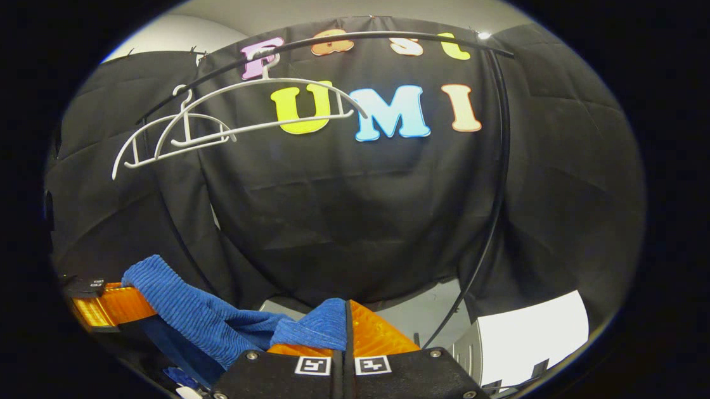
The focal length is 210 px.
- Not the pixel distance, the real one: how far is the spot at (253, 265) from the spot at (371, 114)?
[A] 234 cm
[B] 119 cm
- [B]
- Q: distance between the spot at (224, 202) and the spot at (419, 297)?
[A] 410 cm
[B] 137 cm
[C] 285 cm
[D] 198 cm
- [B]
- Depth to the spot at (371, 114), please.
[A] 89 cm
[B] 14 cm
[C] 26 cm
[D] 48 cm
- [A]
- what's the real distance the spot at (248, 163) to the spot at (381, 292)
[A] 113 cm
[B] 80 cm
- [A]
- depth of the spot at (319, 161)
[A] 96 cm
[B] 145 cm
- [A]
